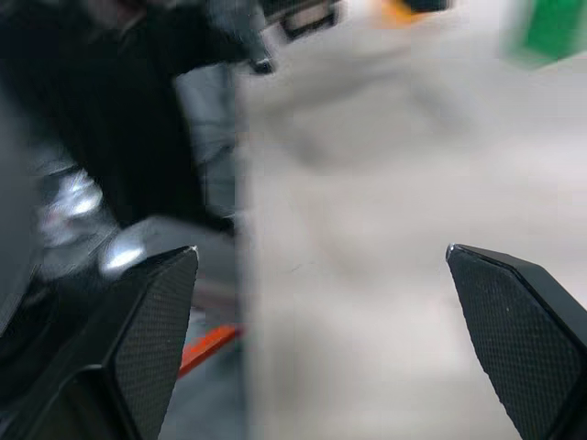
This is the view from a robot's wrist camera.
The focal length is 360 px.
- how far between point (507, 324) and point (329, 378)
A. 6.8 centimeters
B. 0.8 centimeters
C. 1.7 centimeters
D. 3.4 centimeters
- A.
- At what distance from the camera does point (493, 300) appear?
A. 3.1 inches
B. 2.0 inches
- A.
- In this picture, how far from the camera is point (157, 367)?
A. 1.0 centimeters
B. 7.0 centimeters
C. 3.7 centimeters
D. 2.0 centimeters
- B.
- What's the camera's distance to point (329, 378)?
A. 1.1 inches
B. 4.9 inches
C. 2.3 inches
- B.
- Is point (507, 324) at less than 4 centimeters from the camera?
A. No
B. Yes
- A.
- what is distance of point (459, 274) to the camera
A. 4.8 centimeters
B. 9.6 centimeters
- B.
